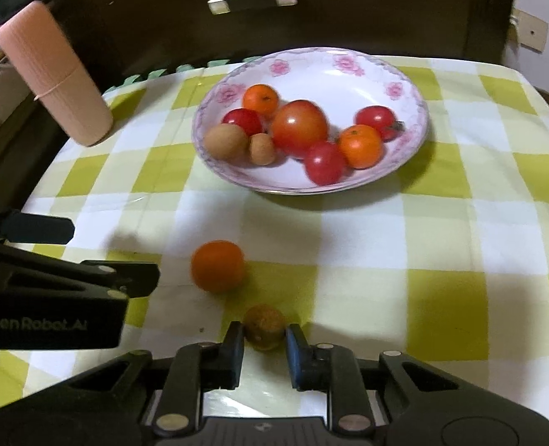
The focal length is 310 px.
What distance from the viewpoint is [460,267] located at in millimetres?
174

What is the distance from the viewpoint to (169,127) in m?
0.300

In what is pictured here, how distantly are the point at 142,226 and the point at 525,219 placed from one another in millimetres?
303

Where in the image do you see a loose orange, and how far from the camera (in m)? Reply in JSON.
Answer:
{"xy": [218, 266], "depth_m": 0.181}

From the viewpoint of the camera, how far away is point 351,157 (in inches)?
8.00

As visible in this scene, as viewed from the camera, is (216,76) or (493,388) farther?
(216,76)

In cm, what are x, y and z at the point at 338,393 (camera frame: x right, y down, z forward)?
(1.6, 4.1, 6.5)

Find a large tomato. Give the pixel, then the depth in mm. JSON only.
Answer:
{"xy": [300, 129], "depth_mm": 203}

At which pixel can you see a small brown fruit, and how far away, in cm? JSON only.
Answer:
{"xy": [264, 327], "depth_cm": 14.0}

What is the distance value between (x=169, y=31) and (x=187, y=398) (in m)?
0.404

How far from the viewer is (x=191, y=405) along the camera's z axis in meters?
0.058

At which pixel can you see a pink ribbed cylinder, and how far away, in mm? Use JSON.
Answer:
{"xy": [57, 75], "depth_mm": 229}

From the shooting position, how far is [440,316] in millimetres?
162

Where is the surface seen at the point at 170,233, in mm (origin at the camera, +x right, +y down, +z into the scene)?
(-80, 7, 229)

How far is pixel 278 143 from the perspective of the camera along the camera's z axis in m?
0.219

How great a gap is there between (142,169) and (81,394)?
25.2 centimetres

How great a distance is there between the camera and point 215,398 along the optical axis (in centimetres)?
16.1

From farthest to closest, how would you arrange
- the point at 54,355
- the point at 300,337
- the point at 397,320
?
1. the point at 54,355
2. the point at 397,320
3. the point at 300,337

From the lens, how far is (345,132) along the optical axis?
0.209 m

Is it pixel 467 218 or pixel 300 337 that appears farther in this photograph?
pixel 467 218

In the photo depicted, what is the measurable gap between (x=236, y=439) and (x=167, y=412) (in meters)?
0.018

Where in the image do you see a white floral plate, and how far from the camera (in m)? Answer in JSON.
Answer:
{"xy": [343, 75], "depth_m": 0.271}
